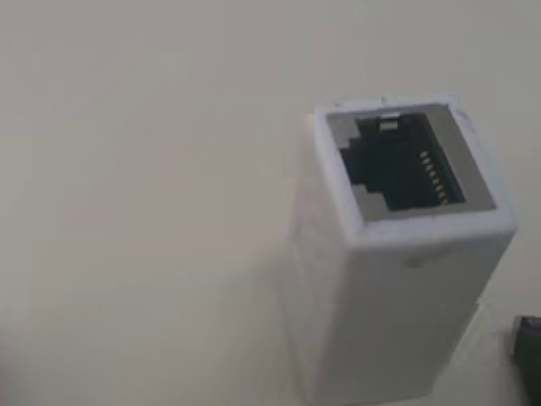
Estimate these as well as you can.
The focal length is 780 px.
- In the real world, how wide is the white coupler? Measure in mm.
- Approximately 26 mm
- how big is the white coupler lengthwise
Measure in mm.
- Approximately 38 mm
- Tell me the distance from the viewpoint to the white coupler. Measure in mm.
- Approximately 80 mm
